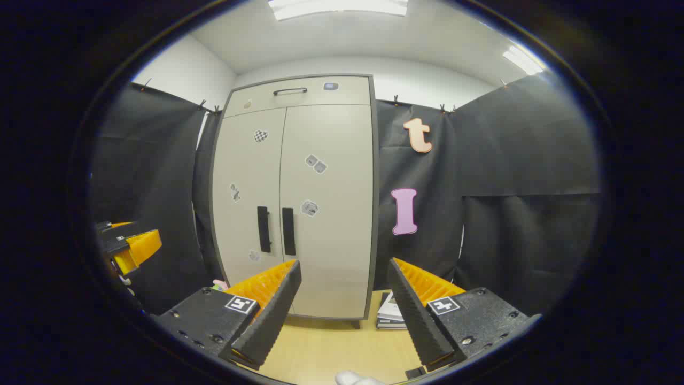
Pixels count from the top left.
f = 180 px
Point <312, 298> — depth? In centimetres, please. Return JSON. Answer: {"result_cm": 44.8}
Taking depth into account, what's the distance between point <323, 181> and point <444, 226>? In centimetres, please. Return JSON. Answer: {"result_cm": 93.4}
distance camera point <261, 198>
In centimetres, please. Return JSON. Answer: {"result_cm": 42.5}
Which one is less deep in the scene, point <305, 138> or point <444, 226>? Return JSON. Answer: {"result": "point <305, 138>"}
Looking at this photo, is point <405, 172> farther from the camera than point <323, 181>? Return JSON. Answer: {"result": true}
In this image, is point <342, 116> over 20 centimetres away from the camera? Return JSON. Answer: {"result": true}
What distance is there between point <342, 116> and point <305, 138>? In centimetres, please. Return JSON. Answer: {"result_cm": 12.3}
